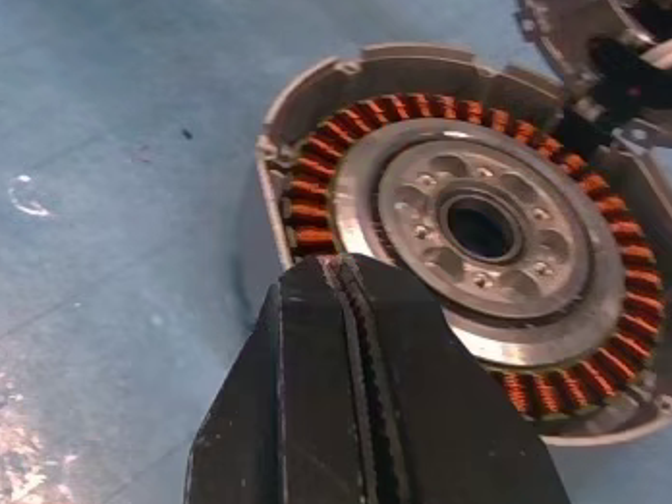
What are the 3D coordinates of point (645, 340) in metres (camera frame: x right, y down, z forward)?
(0.060, 0.017, 0.157)

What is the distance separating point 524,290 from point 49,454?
94mm

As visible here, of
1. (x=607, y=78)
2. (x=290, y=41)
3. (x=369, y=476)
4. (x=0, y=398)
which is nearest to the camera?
(x=369, y=476)

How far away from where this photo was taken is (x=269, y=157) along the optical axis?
147mm

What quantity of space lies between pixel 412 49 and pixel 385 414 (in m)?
0.122

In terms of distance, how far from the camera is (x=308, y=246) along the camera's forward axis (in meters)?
0.144

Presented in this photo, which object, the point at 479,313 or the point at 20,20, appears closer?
the point at 479,313

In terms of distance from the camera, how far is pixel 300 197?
5.93 inches

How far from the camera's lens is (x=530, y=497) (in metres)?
0.065

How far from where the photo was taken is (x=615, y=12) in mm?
169

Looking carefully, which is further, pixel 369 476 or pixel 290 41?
pixel 290 41

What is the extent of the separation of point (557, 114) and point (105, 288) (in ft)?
0.366

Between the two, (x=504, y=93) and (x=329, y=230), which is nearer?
(x=329, y=230)

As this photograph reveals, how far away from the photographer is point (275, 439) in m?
0.069

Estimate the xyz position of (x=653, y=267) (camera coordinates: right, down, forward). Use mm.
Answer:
(67, 3, 170)

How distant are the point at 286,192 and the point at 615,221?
75mm

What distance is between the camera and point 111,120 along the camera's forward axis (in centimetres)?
17.8

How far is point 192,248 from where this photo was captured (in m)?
0.166

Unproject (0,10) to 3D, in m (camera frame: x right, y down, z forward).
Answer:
(-0.087, -0.063, 0.186)

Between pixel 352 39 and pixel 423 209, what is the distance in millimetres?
87

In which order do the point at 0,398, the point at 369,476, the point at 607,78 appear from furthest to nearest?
the point at 607,78 > the point at 0,398 > the point at 369,476

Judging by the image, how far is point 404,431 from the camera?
0.223 feet

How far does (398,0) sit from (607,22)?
85mm
